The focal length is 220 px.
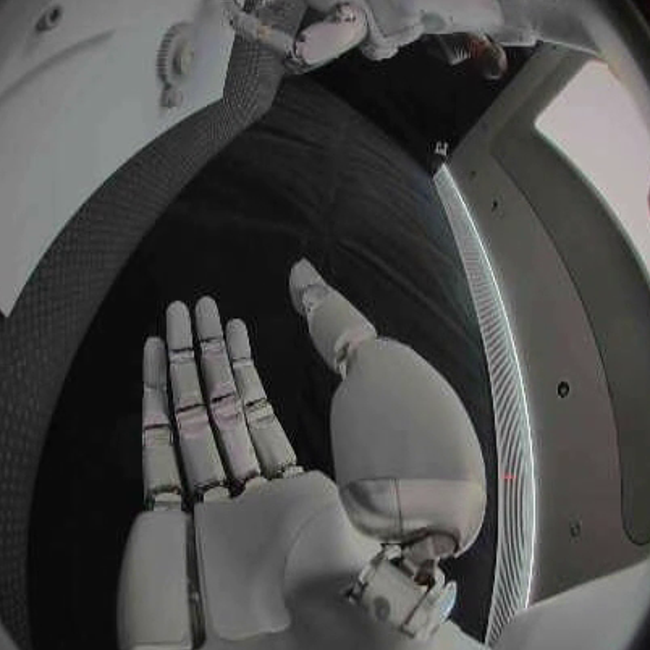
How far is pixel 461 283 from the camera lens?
124.1 centimetres

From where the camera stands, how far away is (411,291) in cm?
94.7

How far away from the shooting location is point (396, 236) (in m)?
1.041

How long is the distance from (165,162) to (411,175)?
5.480 ft

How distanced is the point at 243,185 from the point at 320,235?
329mm

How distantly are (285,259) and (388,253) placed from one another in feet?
1.659

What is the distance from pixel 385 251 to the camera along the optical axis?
3.129 ft

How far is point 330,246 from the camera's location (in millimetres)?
807

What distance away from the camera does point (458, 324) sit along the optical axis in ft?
3.472

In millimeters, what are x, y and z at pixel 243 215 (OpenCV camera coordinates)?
(-268, -300, 674)

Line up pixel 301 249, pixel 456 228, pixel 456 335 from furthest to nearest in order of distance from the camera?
pixel 456 228
pixel 456 335
pixel 301 249

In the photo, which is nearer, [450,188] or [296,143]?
[296,143]

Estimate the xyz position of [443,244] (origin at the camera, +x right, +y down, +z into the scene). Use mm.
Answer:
(774, -425, 1290)

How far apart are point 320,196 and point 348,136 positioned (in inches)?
25.65

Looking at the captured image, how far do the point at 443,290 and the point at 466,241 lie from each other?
565 millimetres

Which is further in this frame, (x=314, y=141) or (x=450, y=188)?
(x=450, y=188)

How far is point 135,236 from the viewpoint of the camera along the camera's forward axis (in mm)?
219

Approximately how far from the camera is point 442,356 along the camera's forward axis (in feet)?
2.949

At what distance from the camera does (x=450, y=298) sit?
3.617ft

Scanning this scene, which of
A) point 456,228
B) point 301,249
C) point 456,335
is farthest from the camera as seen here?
point 456,228

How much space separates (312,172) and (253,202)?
1.168 ft

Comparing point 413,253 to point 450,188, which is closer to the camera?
point 413,253

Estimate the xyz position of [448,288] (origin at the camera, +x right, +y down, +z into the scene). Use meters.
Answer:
(0.697, -0.173, 1.128)
